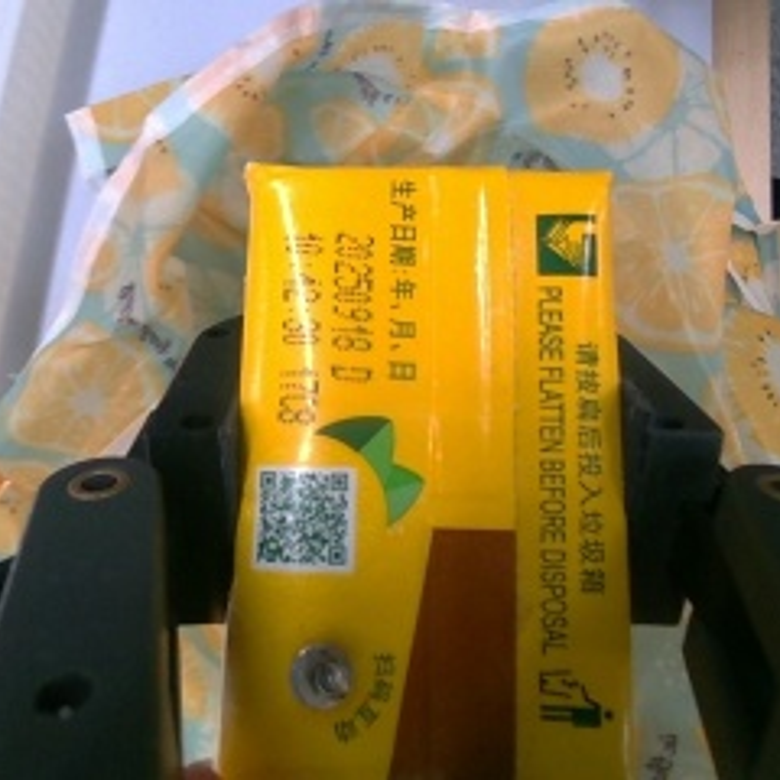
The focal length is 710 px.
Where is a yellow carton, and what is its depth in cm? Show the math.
Position in the image: (424, 472)
Endpoints: (242, 471), (622, 471)
Size in pixels = 622 − 242 = 380 px
Real size ≈ 4.5 cm
Distance = focal length × real size / size in pixels = 710 × 4.5 / 380 = 8.4 cm
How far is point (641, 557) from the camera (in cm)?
8.4
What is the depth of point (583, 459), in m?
0.084
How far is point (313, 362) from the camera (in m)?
0.086
